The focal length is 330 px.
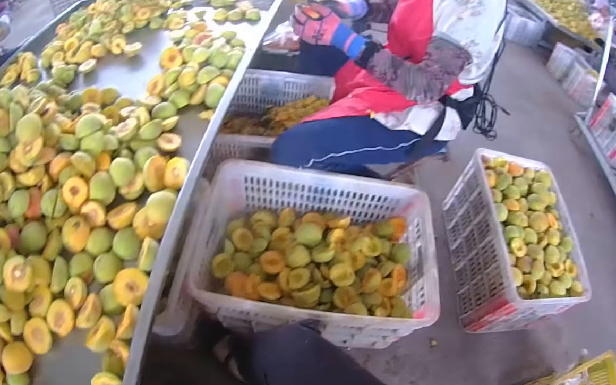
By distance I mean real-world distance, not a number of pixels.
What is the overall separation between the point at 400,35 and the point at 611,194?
1.573 metres

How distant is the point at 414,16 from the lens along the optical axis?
668 millimetres

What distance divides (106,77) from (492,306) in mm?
1339

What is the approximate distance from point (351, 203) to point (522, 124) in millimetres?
1829

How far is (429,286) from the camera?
662 millimetres

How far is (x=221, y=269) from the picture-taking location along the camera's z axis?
0.756 m

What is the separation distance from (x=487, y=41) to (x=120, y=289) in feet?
2.715

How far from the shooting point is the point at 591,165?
1386mm

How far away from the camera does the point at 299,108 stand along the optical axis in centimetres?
113.5

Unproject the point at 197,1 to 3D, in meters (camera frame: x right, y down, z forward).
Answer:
(-0.502, -0.880, 1.255)

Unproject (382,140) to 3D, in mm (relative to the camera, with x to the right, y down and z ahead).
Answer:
(188, -133, 807)

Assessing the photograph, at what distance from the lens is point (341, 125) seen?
835 millimetres

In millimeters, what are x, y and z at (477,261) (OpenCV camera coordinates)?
(499, 201, 855)

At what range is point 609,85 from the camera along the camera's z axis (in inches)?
72.14

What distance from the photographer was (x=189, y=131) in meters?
0.693

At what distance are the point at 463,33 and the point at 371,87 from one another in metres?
0.325

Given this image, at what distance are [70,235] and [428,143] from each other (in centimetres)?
85.1

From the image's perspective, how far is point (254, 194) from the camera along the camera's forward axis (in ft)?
2.923
